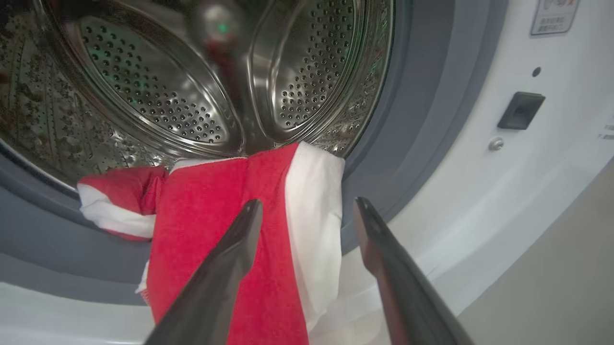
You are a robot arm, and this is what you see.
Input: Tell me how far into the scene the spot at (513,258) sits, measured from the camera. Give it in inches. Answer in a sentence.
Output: The estimated depth of the spot at (513,258) from the camera is 8.1in.
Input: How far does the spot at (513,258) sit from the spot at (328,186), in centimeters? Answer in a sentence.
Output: A straight line from the spot at (328,186) to the spot at (513,258) would be 19.4cm long.
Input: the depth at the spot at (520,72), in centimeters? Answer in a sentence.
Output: The distance from the camera to the spot at (520,72) is 11.1cm.
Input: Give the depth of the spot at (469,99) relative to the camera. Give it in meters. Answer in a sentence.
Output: Looking through the camera, the spot at (469,99) is about 0.113m away.
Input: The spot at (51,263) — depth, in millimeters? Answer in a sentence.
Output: The camera is separated from the spot at (51,263) by 152mm.
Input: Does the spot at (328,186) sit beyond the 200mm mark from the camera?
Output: Nope
